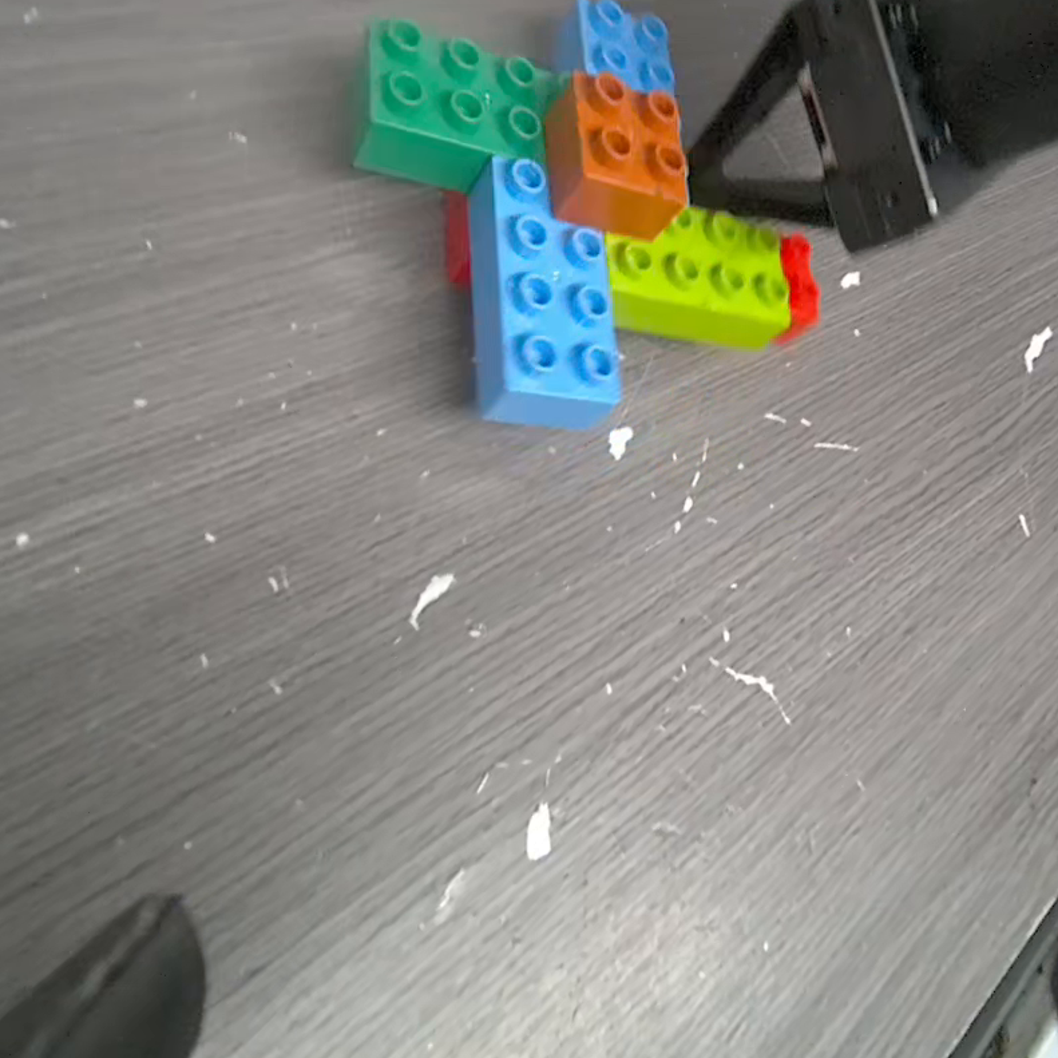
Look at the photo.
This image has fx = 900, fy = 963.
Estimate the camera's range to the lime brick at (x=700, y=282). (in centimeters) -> 28.0 cm.
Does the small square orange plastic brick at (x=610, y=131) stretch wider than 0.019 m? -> Yes.
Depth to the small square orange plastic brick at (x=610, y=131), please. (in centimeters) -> 25.4 cm.
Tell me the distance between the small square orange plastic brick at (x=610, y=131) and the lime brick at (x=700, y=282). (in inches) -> 2.1 in.
